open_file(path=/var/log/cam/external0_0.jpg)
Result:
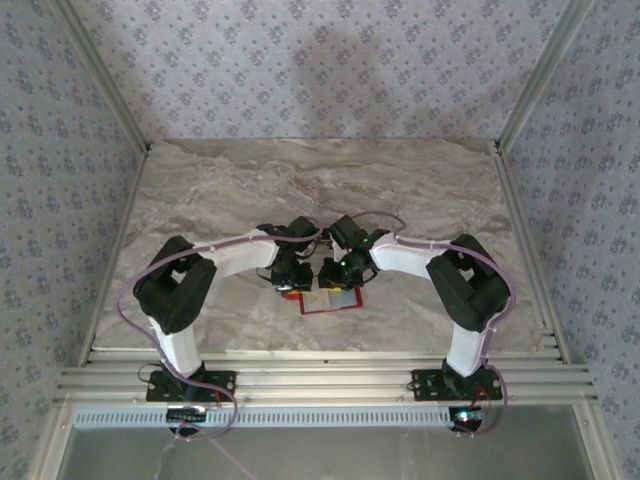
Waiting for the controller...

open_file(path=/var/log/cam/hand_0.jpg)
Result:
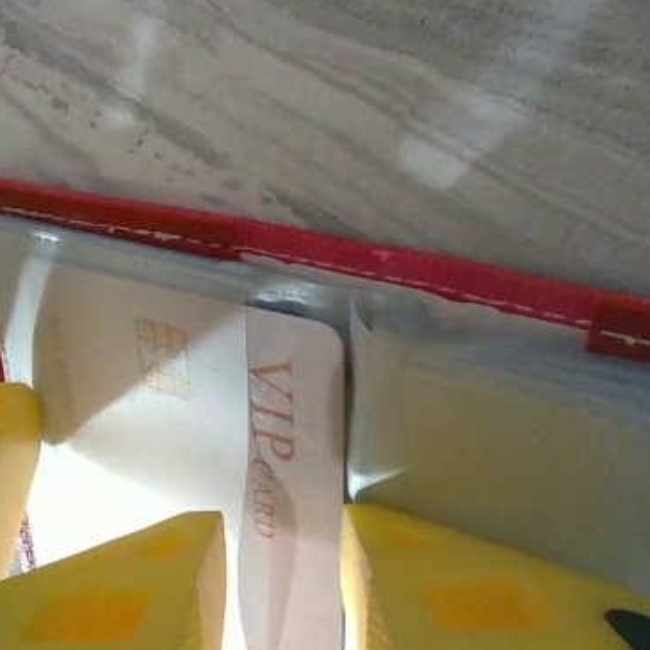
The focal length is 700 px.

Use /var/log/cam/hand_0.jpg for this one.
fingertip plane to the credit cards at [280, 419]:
6 mm
